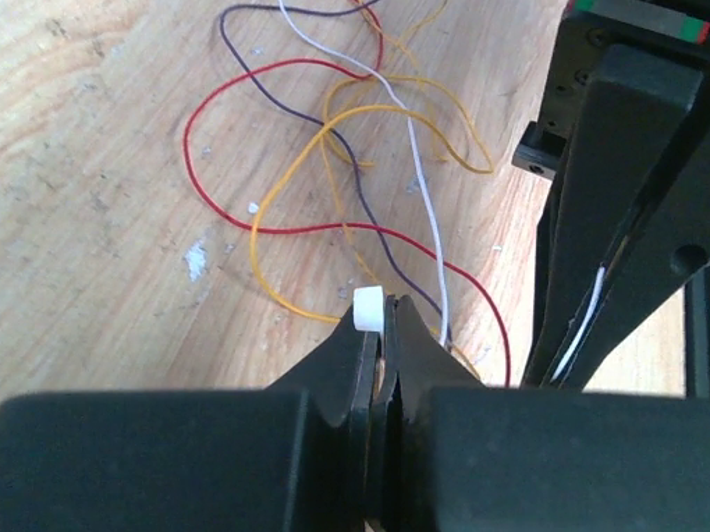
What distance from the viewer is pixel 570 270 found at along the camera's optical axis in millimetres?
151

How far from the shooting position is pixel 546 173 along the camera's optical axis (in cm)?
19.8

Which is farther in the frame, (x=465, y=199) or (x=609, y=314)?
(x=465, y=199)

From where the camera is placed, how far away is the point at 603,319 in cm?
15.1

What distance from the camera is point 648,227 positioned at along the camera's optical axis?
133 mm

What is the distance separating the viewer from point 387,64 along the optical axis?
0.30m

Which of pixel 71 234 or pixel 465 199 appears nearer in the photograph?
pixel 71 234

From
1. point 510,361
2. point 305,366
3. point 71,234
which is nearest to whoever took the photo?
point 305,366

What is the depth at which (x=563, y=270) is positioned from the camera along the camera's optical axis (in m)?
0.15

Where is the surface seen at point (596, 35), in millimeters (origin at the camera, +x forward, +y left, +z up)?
(117, -54, 51)

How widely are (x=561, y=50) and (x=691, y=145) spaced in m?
0.04

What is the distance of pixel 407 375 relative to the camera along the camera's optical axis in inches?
3.47

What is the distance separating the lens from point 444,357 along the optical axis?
0.10 meters

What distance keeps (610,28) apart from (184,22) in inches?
8.86

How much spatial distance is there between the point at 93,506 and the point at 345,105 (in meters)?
0.27

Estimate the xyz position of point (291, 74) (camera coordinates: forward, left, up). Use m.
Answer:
(0.280, 0.033, 0.099)

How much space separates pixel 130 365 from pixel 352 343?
131 millimetres

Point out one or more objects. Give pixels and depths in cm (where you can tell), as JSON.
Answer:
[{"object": "worktop", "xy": [60, 78], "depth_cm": 24.1}, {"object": "zip tie", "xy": [368, 311]}, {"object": "wires", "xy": [338, 120]}]
